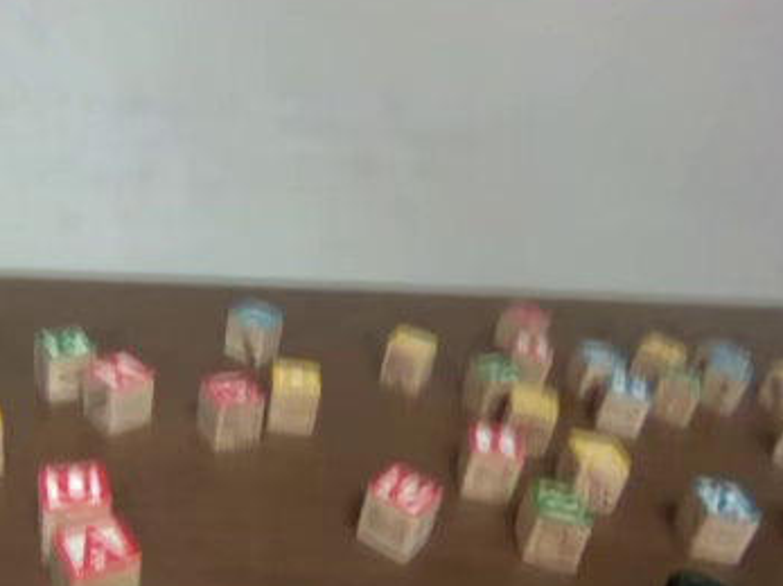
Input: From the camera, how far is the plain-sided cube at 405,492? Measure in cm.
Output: Somewhere near 37.1 centimeters.
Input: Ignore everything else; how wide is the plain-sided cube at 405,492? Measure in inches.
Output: Something like 1.4 inches.
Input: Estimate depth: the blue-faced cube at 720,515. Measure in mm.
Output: The depth is 400 millimeters.
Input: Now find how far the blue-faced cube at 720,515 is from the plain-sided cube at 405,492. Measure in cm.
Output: Somewhere around 18.2 centimeters.
